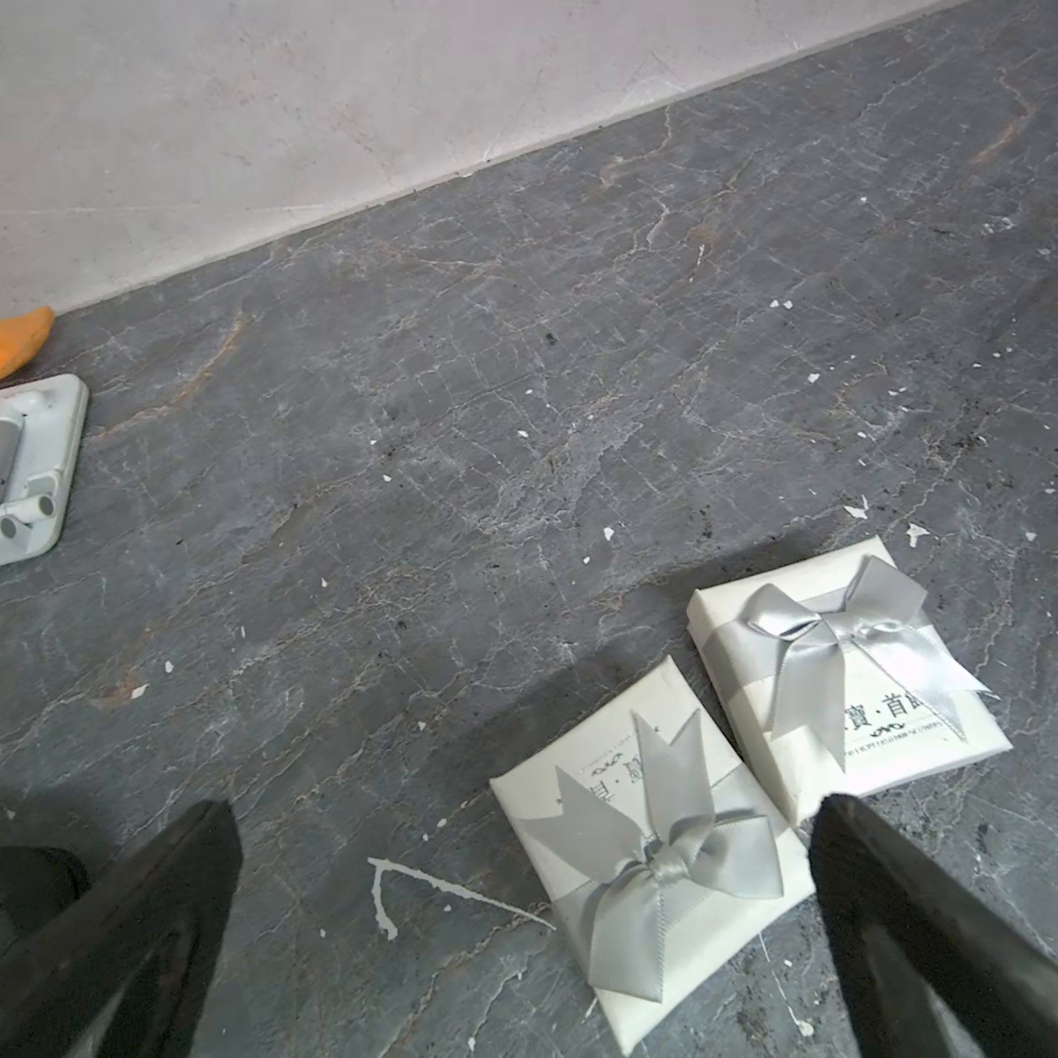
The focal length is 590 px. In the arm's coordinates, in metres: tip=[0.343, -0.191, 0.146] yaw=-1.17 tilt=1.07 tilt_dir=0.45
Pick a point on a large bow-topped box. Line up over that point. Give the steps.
Large bow-topped box: at (668, 857)
Where the gripper would land: (557, 884)
Error right in the image ≈ 0.033 m
Error up in the image ≈ 0.006 m
Image right, in the arm's axes = (cos(yaw), sin(yaw)) = (cos(-1.17), sin(-1.17)) = (0.390, -0.921)
Image up, in the arm's axes = (-sin(yaw), cos(yaw)) = (0.921, 0.390)
Move = error right * image right + error up * image up = 0.033 * (0.390, -0.921) + 0.006 * (0.921, 0.390) = (0.018, -0.028) m
New position = tip + move = (0.343, -0.191) + (0.018, -0.028) = (0.361, -0.219) m
Distance to move = sqrt(0.018^2 + (-0.028)^2) = 0.033 m
Lined up before moving (within 0.02 m)? 0.033 >= 0.02, so no
